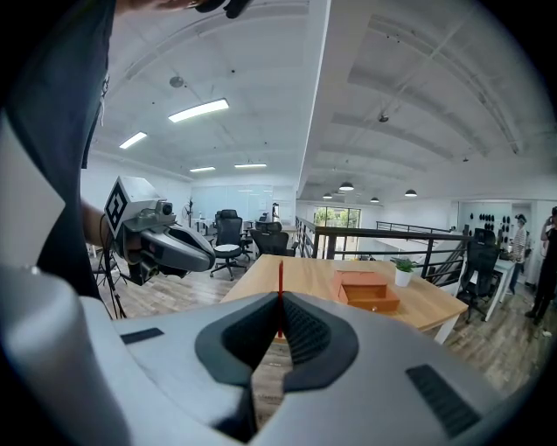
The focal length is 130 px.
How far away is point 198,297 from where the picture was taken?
1517mm

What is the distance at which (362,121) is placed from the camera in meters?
2.71

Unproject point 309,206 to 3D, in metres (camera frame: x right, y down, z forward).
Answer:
(1.460, -0.775, 6.167)

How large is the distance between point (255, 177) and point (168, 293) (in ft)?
17.36

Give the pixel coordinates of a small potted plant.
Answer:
[400, 271]

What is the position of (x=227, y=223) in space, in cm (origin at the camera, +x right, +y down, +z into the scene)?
(-99.5, 0.7, 249.4)

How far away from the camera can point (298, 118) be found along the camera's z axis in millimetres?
3126

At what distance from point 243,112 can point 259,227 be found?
10.949ft

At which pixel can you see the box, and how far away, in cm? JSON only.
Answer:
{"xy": [367, 292], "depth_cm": 52.3}

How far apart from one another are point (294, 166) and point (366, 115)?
11.713 ft

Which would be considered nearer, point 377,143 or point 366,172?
point 377,143

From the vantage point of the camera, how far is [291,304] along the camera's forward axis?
3.59 inches

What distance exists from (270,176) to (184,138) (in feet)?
12.16

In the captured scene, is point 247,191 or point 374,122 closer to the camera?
point 374,122

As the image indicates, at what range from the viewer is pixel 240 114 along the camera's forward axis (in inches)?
115.66

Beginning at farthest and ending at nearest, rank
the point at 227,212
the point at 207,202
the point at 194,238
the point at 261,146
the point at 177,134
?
the point at 207,202
the point at 261,146
the point at 177,134
the point at 227,212
the point at 194,238

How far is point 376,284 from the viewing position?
51.4 cm

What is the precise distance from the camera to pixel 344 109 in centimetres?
247.4

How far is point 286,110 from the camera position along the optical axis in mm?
2839
